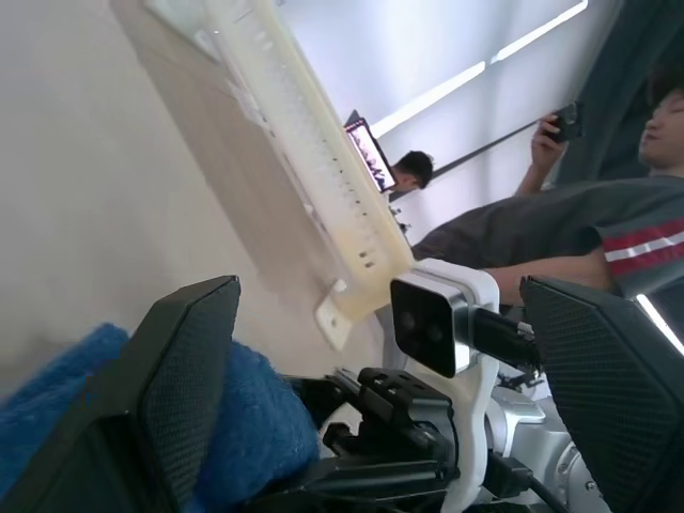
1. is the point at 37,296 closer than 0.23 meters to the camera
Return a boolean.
true
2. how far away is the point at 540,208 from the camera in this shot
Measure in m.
0.972 meters
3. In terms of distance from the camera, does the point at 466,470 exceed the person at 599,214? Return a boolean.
false
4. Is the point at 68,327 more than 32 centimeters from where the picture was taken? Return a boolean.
false
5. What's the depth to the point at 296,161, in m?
0.336 meters
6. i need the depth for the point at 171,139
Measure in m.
0.291 meters
